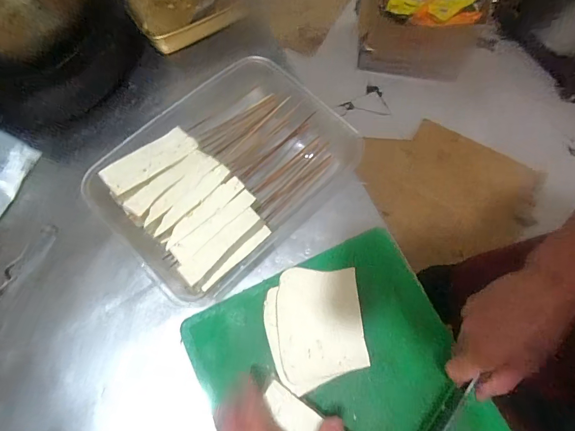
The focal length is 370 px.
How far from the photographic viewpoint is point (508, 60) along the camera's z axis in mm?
1721

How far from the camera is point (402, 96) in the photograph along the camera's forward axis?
169.8cm

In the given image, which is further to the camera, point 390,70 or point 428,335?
point 390,70

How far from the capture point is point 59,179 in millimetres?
606

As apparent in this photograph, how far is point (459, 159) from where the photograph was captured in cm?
154.6

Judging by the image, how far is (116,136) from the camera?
641 millimetres

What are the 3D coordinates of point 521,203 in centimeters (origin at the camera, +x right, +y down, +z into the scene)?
(91.0, -4.7, 145.7)

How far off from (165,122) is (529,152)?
1582 mm

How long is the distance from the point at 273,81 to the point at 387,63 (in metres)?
1.230

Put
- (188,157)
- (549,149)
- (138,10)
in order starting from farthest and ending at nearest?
(549,149)
(138,10)
(188,157)

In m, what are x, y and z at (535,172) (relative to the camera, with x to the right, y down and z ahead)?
(1.001, -0.174, 1.513)

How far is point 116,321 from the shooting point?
1.711 ft

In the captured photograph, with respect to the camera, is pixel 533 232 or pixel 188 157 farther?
pixel 533 232

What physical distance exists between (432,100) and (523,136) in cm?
40.9

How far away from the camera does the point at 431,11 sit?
1.376m

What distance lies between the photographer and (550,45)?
1722mm

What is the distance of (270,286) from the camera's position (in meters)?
0.514

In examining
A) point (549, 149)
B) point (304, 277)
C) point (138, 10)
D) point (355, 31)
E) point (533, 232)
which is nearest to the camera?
point (304, 277)

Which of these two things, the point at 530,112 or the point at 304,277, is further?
the point at 530,112

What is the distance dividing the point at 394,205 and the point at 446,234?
228mm

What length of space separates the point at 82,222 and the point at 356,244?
1.357ft

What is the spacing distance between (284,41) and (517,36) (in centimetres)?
106.8

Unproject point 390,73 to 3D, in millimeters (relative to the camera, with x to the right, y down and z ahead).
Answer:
(473, -652, 1723)
